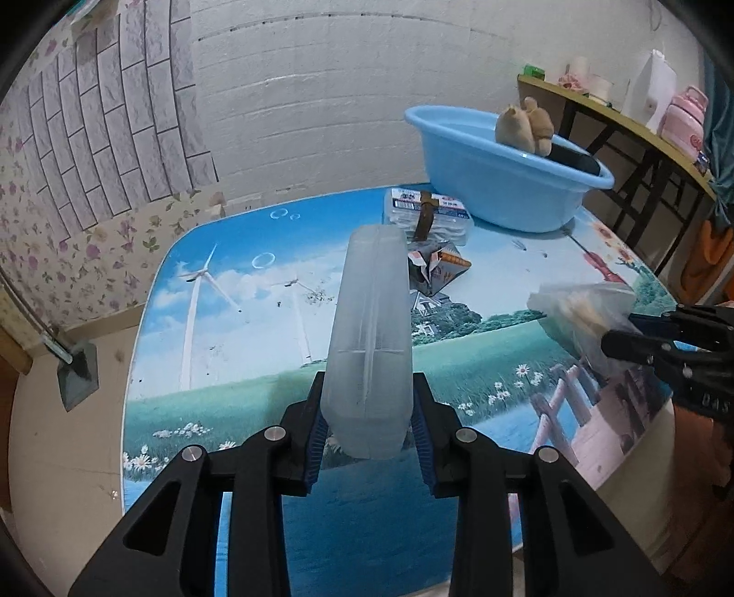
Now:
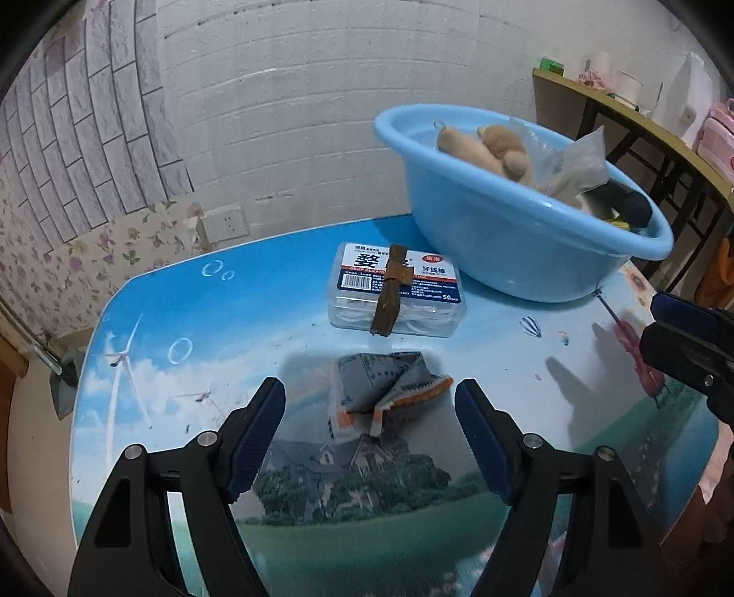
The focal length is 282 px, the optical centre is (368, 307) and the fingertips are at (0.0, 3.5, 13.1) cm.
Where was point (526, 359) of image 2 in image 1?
[517, 261]
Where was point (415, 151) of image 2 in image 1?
[439, 128]
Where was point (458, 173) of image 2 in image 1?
[474, 142]
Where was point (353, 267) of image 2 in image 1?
[399, 198]
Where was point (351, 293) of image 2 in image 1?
[401, 211]
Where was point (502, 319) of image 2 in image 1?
[497, 239]
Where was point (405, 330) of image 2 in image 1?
[434, 239]
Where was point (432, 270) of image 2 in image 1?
[449, 203]
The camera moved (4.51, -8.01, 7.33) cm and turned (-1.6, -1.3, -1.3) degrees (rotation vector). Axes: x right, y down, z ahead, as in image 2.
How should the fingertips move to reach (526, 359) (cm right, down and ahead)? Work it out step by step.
Same point in image 1: (517, 261)
Lens distortion: too large to triangulate
Estimated depth ~ 15.8 cm
Right of the camera ~ 10.1 cm
Down from the camera ~ 3.3 cm
Offset = (right, down, depth) - fingertips = (10.1, 3.3, 15.8) - (0.0, 3.5, 13.1) = (10.1, -0.2, 2.7) cm
Between the fingers? no
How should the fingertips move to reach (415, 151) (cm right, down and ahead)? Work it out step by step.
Same point in image 1: (439, 128)
Lens distortion: too large to triangulate
Estimated depth ~ 12.6 cm
Right of the camera ~ 2.4 cm
Down from the camera ~ -7.9 cm
Offset = (right, down, depth) - fingertips = (2.4, -7.9, 12.6) - (0.0, 3.5, 13.1) = (2.4, -11.4, -0.5) cm
Between the fingers? no
